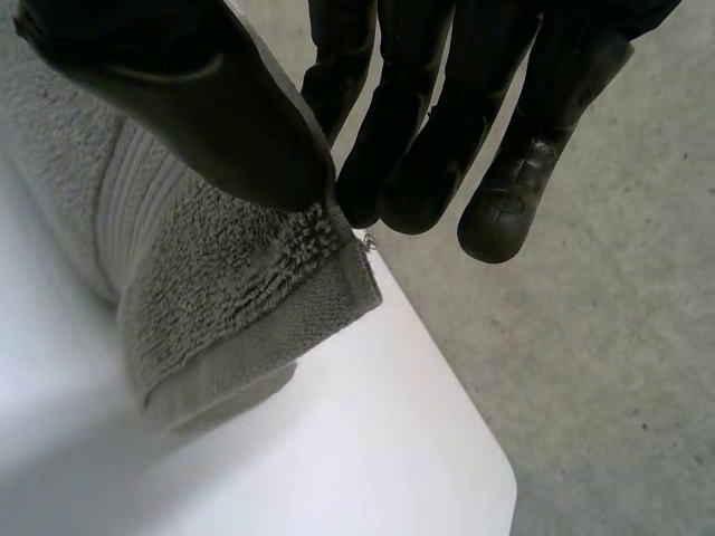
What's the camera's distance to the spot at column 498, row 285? About 0.70 m.
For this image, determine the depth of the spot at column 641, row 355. About 0.61 m.
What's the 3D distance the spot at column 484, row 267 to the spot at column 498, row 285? About 0.04 m.
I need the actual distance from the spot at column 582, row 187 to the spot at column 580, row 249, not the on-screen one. About 0.09 m.
